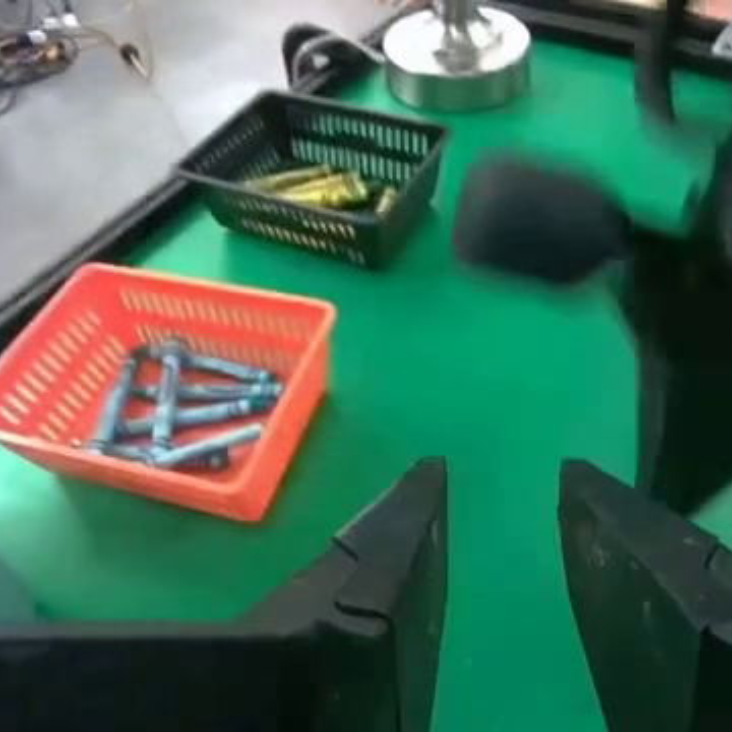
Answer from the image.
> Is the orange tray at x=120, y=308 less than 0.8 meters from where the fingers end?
Yep
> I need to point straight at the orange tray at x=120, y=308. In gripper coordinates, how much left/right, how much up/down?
0.195 meters to the left and 0.038 meters down
